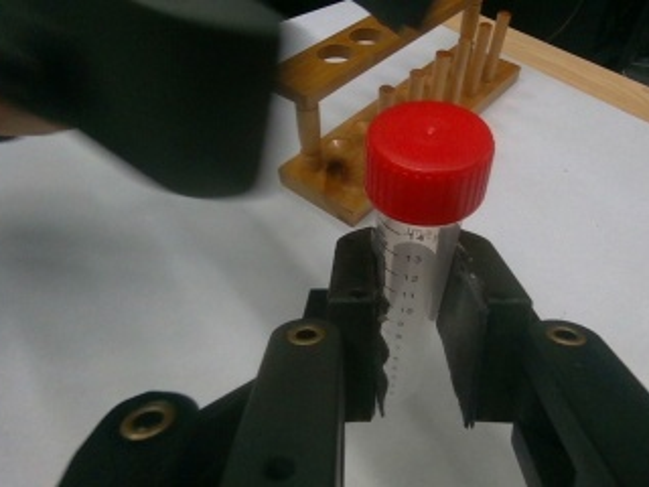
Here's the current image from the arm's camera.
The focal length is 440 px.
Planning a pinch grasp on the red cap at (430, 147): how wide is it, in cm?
approximately 1.6 cm
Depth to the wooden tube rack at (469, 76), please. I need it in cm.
approximately 35.0 cm
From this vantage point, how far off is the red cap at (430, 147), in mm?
approximately 58 mm
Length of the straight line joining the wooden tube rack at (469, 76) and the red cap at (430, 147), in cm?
approximately 32.5 cm
